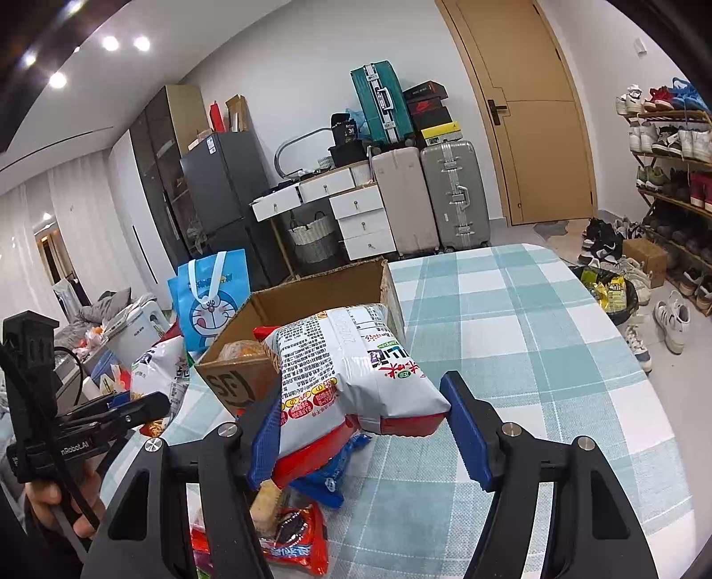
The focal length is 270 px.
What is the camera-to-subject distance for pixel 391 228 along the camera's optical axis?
1973 mm

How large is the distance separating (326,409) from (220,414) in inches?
13.49

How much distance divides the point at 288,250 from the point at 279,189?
0.68 meters

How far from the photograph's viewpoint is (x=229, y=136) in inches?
79.54

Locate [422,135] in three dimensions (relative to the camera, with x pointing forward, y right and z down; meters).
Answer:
(1.715, 0.391, -1.284)

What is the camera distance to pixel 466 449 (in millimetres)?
79

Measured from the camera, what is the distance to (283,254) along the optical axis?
8.331ft

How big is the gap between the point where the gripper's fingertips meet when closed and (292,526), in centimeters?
14.7

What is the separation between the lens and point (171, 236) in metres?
2.60

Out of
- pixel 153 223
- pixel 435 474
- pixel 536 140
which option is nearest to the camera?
pixel 435 474

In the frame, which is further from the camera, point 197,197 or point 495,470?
point 197,197

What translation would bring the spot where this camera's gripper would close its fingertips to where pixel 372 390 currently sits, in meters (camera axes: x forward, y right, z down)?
(-0.031, 0.000, -0.006)

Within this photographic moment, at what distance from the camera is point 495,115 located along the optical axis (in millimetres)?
2029

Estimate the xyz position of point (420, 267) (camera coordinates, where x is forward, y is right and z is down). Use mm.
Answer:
(605, 115, -91)

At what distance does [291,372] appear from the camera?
0.11 m

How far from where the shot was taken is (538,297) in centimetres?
37.1

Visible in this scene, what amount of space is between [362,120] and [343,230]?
0.92 metres

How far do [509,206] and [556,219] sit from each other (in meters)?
0.60

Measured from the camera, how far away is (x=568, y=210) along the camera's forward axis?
230.9 centimetres

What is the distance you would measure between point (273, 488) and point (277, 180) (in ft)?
9.65

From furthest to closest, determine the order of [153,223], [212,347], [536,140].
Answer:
[153,223] → [536,140] → [212,347]

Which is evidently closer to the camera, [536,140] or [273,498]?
[273,498]

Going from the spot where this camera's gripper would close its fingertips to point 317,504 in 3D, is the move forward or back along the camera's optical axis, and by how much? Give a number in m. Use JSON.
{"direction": "forward", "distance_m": 0.055}

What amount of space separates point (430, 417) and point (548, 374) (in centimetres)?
23.1

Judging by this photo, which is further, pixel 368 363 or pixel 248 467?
pixel 368 363

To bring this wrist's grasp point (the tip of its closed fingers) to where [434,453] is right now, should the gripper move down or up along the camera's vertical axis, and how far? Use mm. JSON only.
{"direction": "down", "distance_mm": 96}

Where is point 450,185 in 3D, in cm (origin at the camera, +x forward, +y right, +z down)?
(168.1, 55.5, -84.0)
